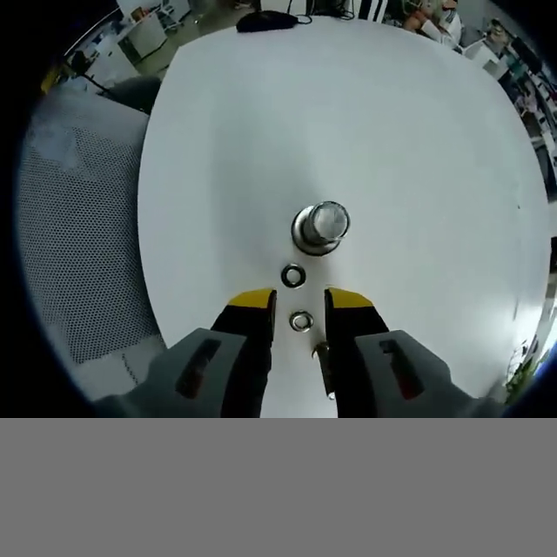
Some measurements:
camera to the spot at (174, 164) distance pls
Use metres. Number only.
0.159
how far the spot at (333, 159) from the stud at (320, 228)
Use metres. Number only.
0.096
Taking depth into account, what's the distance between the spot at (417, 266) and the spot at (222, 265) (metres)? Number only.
0.173
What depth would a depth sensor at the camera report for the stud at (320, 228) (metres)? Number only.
0.077
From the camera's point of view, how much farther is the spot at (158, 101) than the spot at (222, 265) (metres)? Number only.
0.042
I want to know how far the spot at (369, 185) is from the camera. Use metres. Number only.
0.149
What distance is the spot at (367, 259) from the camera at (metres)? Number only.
0.138
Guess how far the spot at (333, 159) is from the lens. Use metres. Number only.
0.154
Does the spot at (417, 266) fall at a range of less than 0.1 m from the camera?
no
